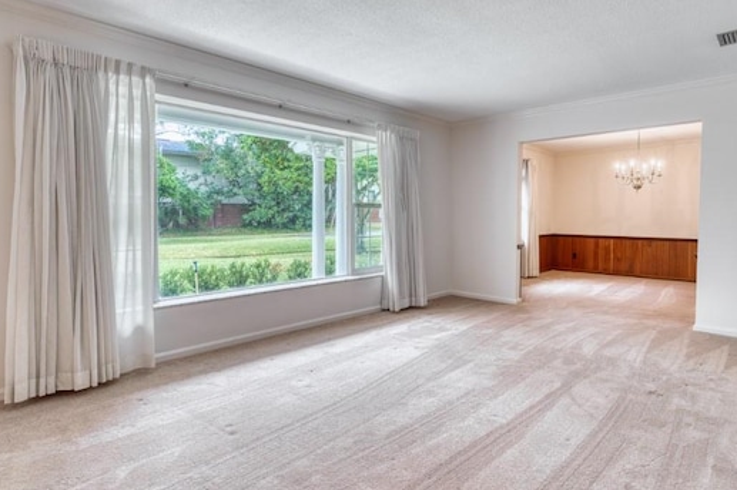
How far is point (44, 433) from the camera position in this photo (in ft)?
8.11

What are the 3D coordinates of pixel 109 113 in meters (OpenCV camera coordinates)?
(-1.90, -0.97, 3.16)

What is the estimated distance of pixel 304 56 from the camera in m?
3.69

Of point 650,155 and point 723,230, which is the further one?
point 650,155

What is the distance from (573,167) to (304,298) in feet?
23.9

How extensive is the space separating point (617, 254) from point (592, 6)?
717 centimetres

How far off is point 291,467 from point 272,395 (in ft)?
2.88

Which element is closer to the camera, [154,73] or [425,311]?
[154,73]

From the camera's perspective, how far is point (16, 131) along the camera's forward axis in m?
2.77

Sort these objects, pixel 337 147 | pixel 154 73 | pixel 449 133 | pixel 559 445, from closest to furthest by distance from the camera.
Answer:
pixel 559 445, pixel 154 73, pixel 337 147, pixel 449 133

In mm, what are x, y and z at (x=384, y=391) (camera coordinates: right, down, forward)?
(111, 1003, 3030)

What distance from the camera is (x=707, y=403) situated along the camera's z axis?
108 inches

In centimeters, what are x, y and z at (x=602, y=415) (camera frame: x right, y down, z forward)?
(141, 102, 262)

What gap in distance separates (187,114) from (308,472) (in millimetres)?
3127

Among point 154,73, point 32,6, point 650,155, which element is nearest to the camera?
point 32,6

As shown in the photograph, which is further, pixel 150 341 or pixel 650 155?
pixel 650 155

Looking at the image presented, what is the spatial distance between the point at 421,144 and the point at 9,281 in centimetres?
460

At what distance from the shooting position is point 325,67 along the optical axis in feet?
13.0

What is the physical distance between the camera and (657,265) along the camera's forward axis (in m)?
8.18

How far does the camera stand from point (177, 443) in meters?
2.37

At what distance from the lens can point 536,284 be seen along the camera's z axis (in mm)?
7590

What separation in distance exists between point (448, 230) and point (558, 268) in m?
4.44

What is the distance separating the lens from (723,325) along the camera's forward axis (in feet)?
14.1
